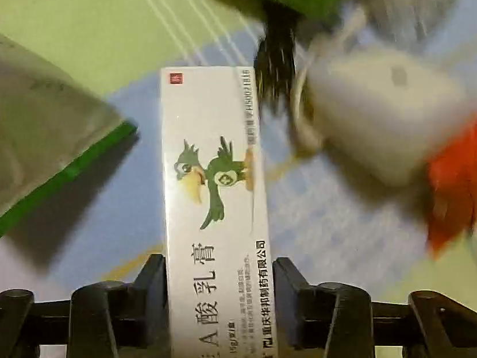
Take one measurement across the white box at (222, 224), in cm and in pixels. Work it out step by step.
Real size ≈ 3.1 cm
Edges: (166, 228), (267, 222)
Size in the image = √((267 − 166)² + (228 − 222)²) = 101 px
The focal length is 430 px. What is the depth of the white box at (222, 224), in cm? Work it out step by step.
Depth = focal length × real size ÷ size in the image = 430 × 3.1 ÷ 101 = 13.2 cm
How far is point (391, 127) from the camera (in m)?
0.147
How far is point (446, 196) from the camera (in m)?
0.153
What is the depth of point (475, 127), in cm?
15.2
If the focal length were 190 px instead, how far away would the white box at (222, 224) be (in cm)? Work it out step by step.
Depth = focal length × real size ÷ size in the image = 190 × 3.1 ÷ 101 = 5.8 cm
